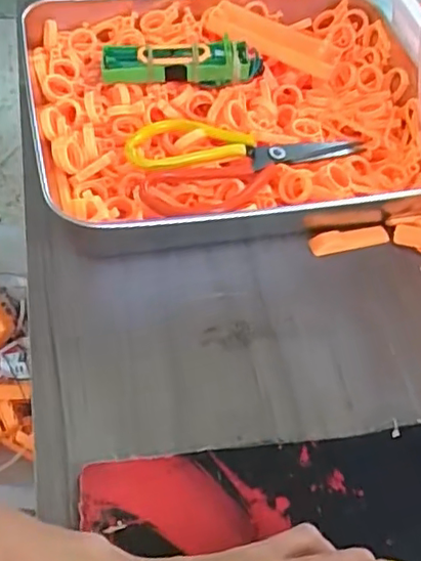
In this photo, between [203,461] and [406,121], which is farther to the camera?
[406,121]

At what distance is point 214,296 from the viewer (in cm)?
41.2

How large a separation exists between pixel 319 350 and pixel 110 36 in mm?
313

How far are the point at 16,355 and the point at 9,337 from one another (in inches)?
0.81

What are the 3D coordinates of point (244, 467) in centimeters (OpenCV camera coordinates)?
(1.9, 10.4, 34.3)

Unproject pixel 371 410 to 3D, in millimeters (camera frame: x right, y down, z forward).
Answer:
(96, 78, 371)

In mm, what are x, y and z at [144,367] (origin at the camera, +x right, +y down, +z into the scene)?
(-40, 53, 371)

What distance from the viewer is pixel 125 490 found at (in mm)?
323

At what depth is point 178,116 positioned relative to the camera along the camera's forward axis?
0.45 metres

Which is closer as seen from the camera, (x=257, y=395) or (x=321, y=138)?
(x=257, y=395)

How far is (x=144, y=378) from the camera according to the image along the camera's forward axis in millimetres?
367

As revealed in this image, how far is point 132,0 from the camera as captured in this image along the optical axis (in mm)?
507

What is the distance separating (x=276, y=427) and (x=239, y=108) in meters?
0.24

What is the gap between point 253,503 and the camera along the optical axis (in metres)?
0.33

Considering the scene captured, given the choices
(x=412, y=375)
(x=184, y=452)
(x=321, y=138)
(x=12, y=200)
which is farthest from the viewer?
(x=12, y=200)

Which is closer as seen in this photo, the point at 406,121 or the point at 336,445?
the point at 336,445

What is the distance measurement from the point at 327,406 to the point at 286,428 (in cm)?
3.0

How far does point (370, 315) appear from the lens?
1.370 feet

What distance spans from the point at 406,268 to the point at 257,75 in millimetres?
186

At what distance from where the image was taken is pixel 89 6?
0.49 metres

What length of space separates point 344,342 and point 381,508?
0.10 metres

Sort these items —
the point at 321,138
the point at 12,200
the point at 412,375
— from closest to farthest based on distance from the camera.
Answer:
the point at 412,375 < the point at 321,138 < the point at 12,200

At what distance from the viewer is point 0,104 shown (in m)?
1.59
